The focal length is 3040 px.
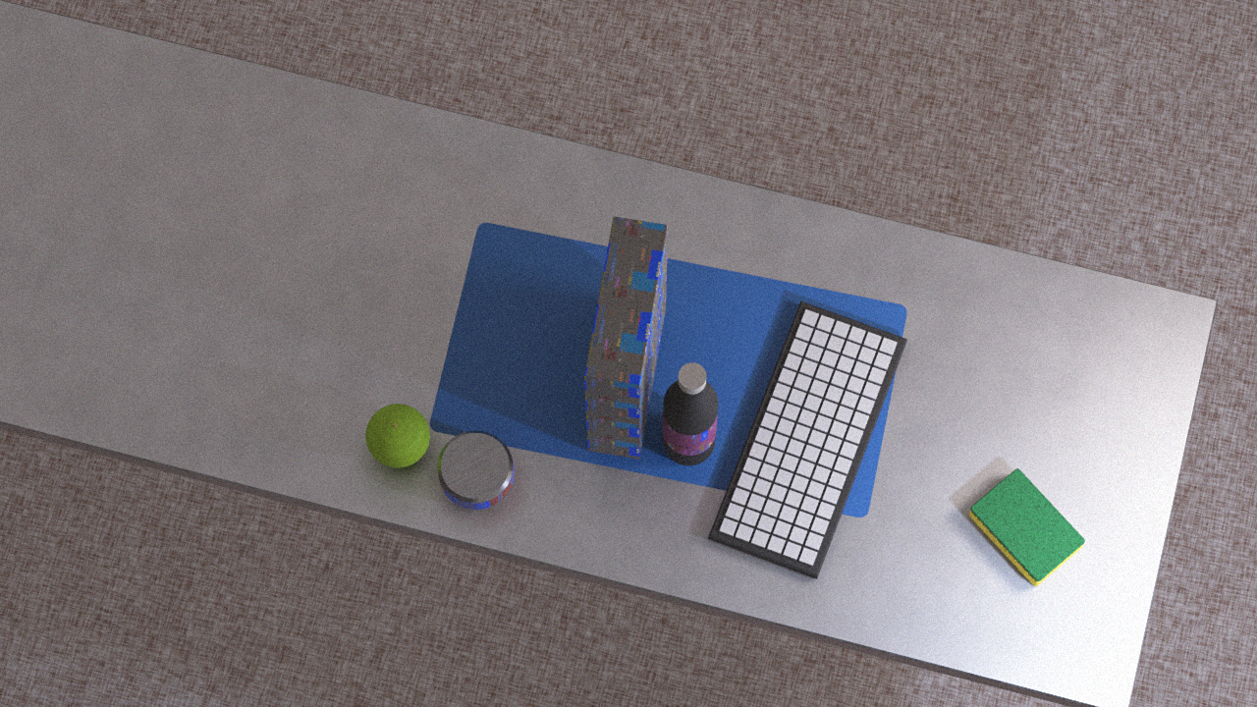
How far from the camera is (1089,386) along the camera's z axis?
3.475m

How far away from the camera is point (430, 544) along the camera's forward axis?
4335mm

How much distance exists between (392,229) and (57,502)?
3.425 feet

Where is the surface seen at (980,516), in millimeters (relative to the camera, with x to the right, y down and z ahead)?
(393, 183, 3397)

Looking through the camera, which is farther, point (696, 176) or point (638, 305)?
point (696, 176)

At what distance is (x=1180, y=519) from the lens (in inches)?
171.02

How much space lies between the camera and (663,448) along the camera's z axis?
3.451 m

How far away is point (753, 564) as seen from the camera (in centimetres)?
340.8

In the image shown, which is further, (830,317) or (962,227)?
(962,227)

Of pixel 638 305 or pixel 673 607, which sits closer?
pixel 638 305

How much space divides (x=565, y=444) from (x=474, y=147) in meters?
0.381

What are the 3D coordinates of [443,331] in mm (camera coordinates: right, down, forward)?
(-213, -25, 3498)

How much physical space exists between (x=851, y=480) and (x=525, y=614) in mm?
989

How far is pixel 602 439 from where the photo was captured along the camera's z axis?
3.399 m

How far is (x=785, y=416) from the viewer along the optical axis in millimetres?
3446

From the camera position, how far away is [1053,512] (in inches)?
133.81

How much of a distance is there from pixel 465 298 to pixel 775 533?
45.4 centimetres
